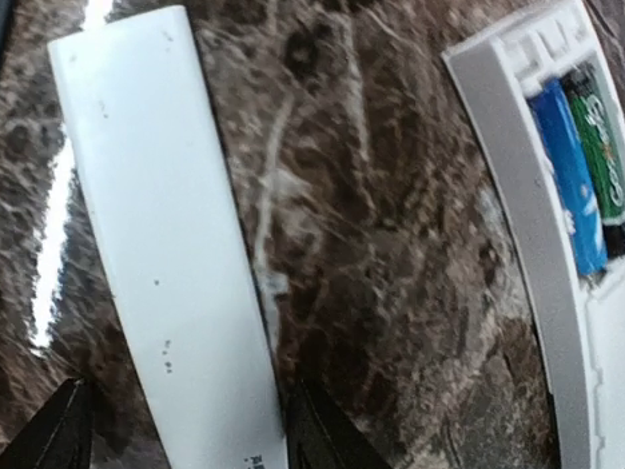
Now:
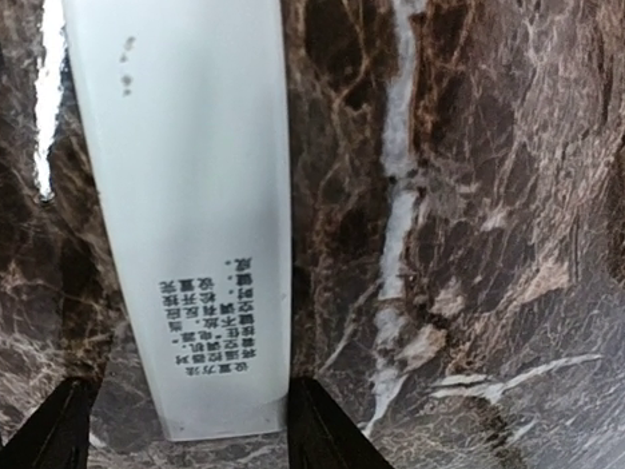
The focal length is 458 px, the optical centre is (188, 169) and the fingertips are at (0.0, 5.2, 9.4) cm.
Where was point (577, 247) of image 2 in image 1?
[452, 441]
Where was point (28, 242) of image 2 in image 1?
[13, 415]
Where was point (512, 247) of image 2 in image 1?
[381, 445]
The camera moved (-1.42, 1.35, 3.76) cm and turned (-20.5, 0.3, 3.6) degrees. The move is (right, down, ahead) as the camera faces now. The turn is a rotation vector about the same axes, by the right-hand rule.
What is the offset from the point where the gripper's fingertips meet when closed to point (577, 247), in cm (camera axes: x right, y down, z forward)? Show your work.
In image 1: (452, 441)
Lens distortion: too large to triangulate
Depth by eye: about 7.8 cm
Right of the camera: about 8.9 cm
Down from the camera: about 1.8 cm
From the fingertips = (right, down, depth) - fingertips = (8.9, 1.8, 7.8) - (0.0, 5.2, 9.4) = (8.9, -3.4, -1.6) cm
If I closed now, would that point be between the fingertips? no
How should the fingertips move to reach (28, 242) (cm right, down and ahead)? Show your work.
In image 1: (13, 415)
Lens distortion: too large to triangulate
Depth by eye: about 7.5 cm
Right of the camera: about -2.8 cm
Down from the camera: about 1.3 cm
From the fingertips = (right, down, depth) - fingertips = (-2.8, 1.3, 7.5) - (0.0, 5.2, 9.4) = (-2.8, -3.9, -1.9) cm
If I closed now, would that point be between the fingertips? no
